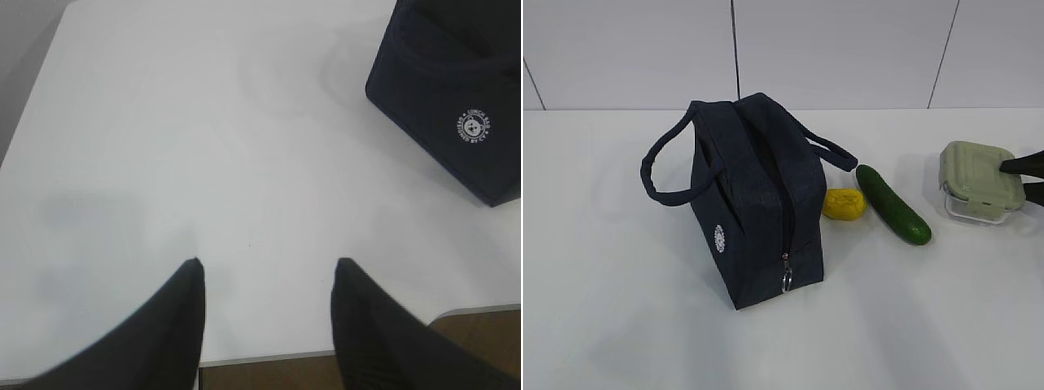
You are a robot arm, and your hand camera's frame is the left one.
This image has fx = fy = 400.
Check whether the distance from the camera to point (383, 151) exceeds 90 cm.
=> Nope
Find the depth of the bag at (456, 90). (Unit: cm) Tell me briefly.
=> Roughly 38.7 cm.
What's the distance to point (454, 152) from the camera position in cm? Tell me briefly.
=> I'd say 42.4 cm.
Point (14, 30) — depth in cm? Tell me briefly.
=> Somewhere near 61.3 cm.
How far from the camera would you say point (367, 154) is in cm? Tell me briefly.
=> Looks like 45.9 cm.
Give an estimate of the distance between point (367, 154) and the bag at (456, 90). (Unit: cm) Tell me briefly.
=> Estimated: 11.2 cm.
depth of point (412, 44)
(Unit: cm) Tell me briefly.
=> Looks like 40.4 cm.
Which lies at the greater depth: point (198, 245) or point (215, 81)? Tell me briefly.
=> Point (215, 81) is the more distant one.
